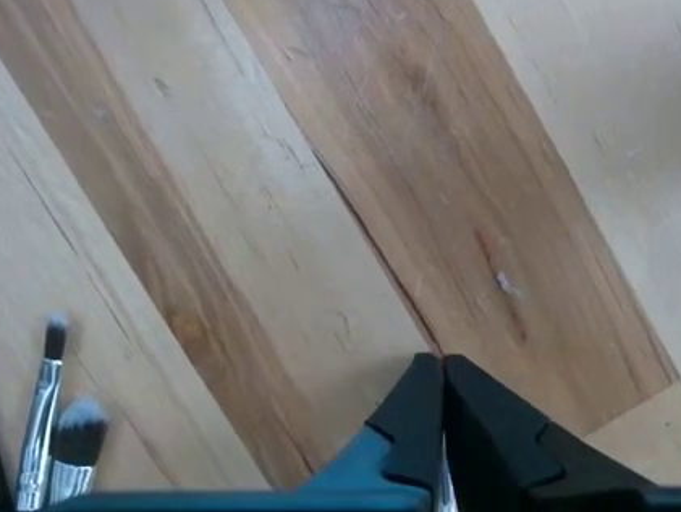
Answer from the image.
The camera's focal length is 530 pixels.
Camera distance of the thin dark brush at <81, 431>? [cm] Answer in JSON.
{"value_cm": 8.7}
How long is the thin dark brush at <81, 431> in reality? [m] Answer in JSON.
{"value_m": 0.011}
